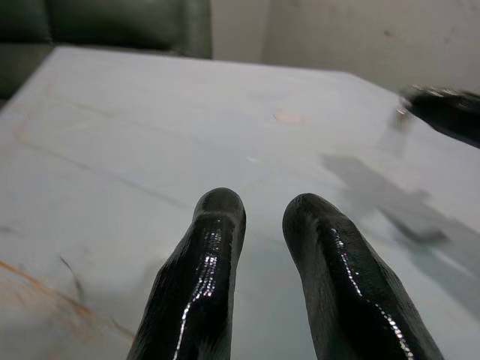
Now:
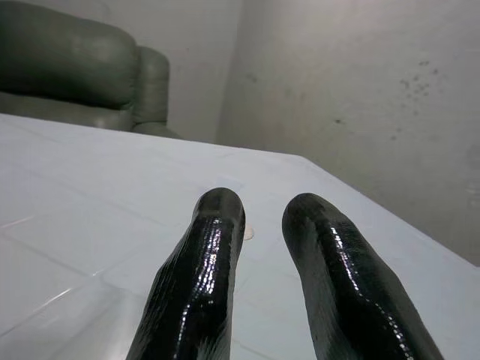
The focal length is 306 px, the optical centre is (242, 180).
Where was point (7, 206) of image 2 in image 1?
[102, 104]
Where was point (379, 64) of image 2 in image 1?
out of view
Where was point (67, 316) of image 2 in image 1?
[159, 158]
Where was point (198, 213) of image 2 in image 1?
on the gripper
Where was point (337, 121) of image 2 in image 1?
[388, 34]
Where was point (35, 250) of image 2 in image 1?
[129, 126]
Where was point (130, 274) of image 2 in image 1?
[198, 141]
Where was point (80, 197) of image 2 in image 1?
[152, 99]
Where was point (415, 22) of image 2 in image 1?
out of view
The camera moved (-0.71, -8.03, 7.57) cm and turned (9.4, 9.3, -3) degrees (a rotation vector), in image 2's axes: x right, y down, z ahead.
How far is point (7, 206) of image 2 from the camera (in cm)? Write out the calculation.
Match in image 1: (102, 104)
Lens distortion: small
Corrected for the turn = (102, 104) rotated by (-9.4, -9.3, 3) degrees = (45, 142)
Parallax in y = 142 - 206 = -64 px
Pixels from centre = 142 - 180 = -38 px
Depth = (focal length · move down - pixels from centre · move ahead) / parallax = (306 · (-8.03) - (-38) · 7.57) / (-64) = (-2457.18 - (-287.66)) / (-64) = -2169.52 / (-64) = 33.9 cm
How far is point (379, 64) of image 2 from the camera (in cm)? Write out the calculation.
Match in image 1: out of view, so can't triangulate
Depth ≈ 88.0 cm
